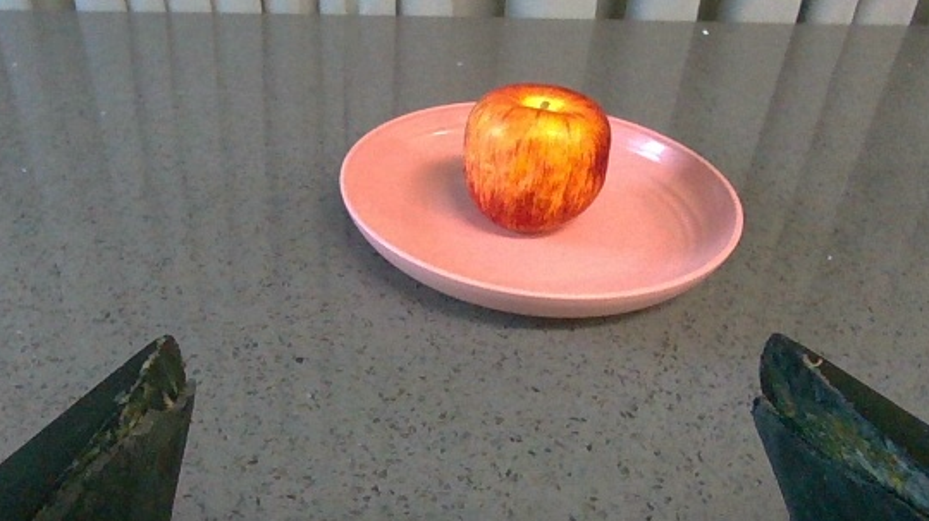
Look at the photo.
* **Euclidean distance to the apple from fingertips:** 21.1 centimetres
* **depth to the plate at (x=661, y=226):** 34.4 centimetres
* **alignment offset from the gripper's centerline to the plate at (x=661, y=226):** 12.3 centimetres to the right, then 11.4 centimetres down
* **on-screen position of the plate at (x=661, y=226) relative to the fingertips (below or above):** above
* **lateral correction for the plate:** right
